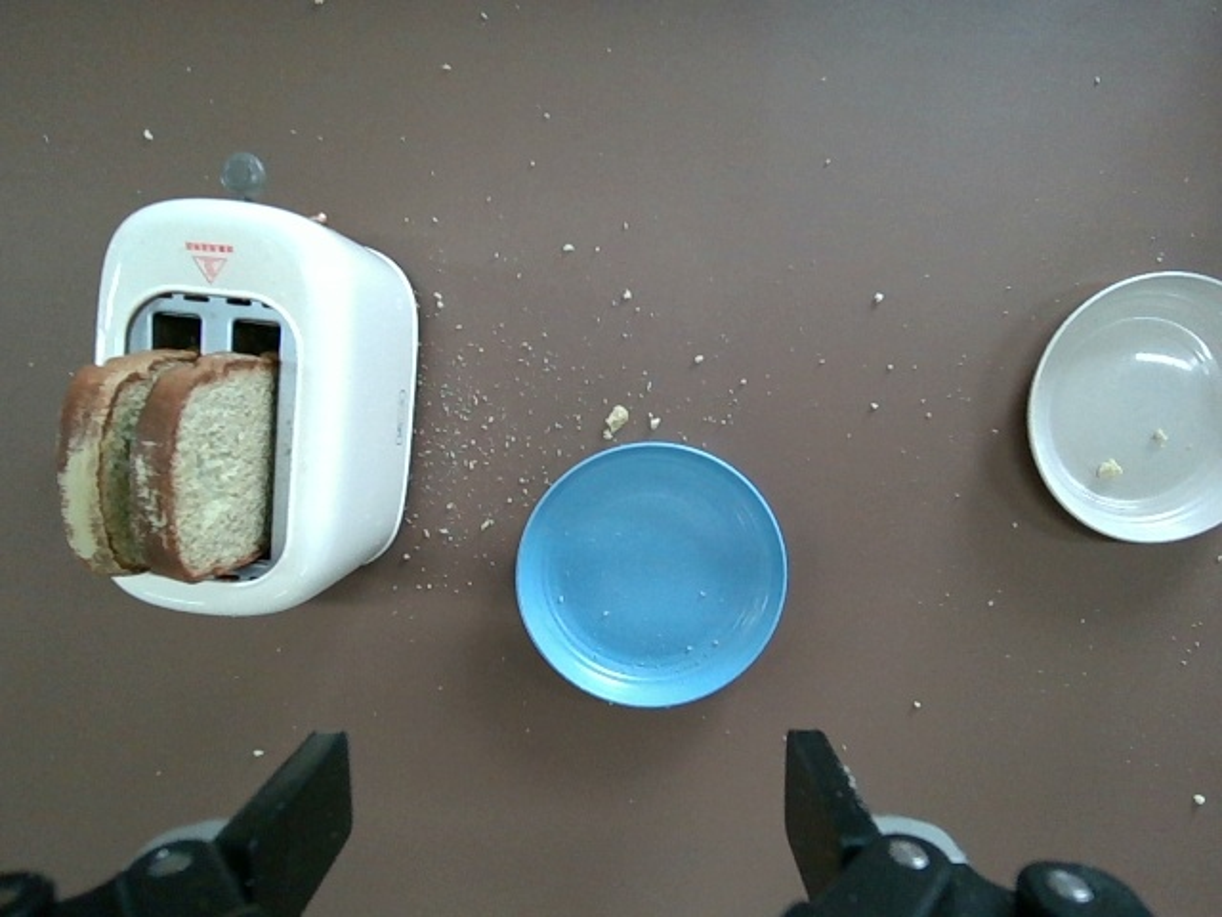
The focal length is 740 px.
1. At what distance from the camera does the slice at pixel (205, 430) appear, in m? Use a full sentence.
The distance from the camera to the slice at pixel (205, 430) is 0.338 m.
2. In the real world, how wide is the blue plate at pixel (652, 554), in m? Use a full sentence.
The true width of the blue plate at pixel (652, 554) is 0.196 m.
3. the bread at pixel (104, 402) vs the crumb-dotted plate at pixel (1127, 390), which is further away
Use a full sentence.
In this photo, of the bread at pixel (104, 402) and the crumb-dotted plate at pixel (1127, 390), the more distant one is the crumb-dotted plate.
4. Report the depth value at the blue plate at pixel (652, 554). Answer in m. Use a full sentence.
The depth of the blue plate at pixel (652, 554) is 0.556 m.
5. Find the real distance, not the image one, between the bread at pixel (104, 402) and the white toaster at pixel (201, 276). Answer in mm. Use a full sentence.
Measured point to point, the bread at pixel (104, 402) and the white toaster at pixel (201, 276) are 92 mm apart.
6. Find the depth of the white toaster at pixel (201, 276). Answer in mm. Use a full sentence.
The range from the camera to the white toaster at pixel (201, 276) is 375 mm.
